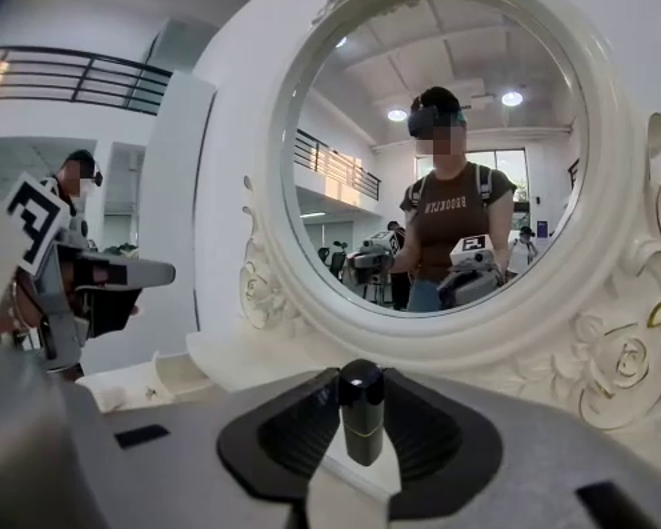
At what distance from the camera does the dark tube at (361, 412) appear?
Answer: 9.4 centimetres.
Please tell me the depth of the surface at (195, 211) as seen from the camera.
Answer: 87.2 centimetres.
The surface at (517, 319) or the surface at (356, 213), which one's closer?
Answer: The surface at (517, 319).
